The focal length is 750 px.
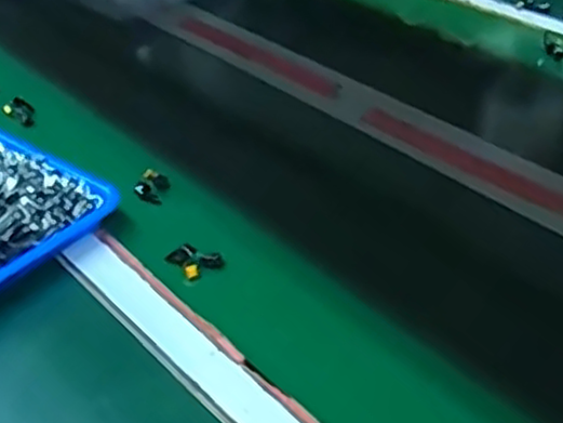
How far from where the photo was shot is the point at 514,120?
1.478 metres

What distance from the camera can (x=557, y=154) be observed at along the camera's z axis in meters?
1.460

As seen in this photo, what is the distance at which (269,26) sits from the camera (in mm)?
2056

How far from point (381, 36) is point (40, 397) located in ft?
5.398

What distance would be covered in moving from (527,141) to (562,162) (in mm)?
77

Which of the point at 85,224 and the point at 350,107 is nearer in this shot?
the point at 85,224

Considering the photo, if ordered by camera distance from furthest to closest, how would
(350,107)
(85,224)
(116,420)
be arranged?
(350,107) > (85,224) > (116,420)

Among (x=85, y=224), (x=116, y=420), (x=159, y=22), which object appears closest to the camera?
(x=116, y=420)

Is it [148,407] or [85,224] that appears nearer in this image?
[148,407]

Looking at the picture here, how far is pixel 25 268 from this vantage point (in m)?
0.612

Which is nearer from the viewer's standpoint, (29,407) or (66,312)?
(29,407)

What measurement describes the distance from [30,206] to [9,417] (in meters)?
0.183

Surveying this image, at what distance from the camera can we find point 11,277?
60.5cm

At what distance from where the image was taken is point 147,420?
52.3cm

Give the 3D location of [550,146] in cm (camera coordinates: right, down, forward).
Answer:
(52.5, -12.7, 146.2)

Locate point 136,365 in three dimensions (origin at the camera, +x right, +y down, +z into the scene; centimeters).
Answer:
(-10.4, 11.0, 54.9)

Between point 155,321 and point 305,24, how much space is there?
1.574m

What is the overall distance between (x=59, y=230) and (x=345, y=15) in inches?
59.01

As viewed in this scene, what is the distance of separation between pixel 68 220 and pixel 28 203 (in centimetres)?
3.9

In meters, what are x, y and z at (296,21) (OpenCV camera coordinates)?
(0.041, -0.518, 2.028)

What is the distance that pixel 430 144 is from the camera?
0.790 meters

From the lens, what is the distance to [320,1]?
1.970m

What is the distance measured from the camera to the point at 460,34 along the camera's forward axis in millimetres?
1198
